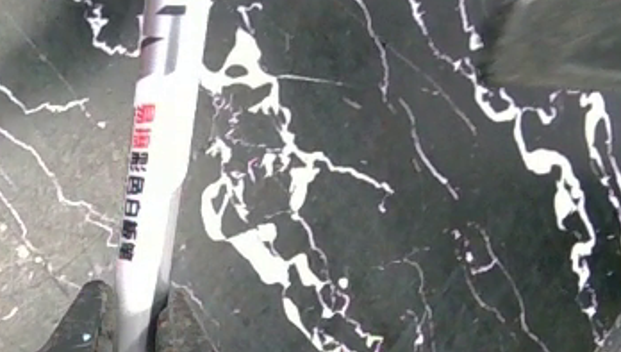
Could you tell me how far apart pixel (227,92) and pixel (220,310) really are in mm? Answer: 77 mm
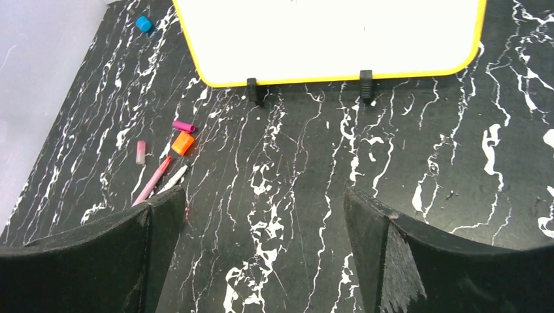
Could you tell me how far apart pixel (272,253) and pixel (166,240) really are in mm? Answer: 219 mm
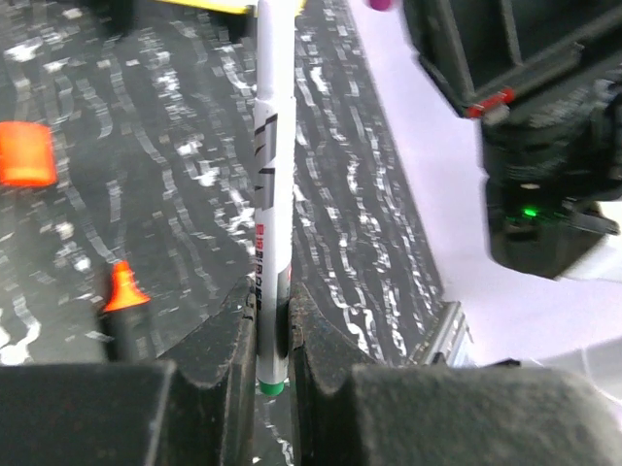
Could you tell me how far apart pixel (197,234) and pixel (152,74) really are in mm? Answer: 131 mm
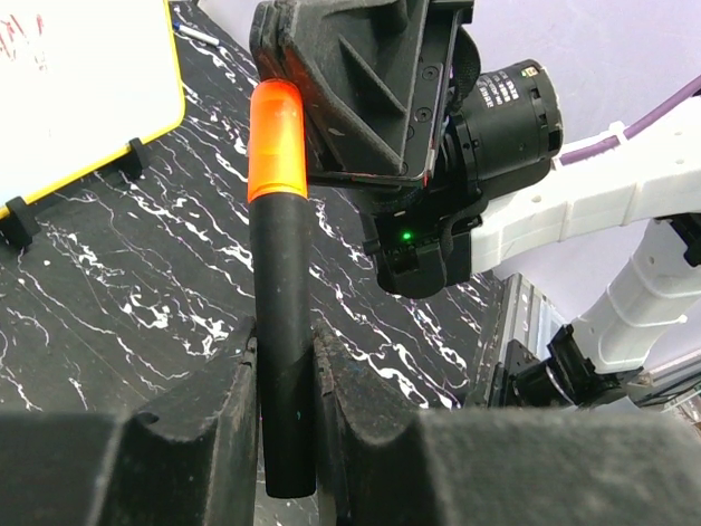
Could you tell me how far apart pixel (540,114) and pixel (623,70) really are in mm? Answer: 543 mm
